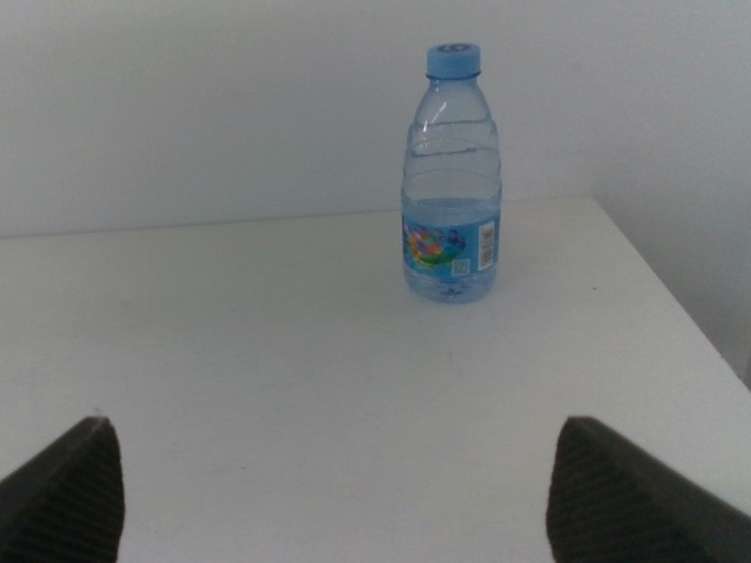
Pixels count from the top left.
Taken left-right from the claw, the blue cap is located 8.5 cm to the right.
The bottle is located 35.9 cm from the end effector's fingertips.
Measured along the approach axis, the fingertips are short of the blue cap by 34.8 cm.
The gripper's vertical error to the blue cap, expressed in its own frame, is 5.4 cm up.
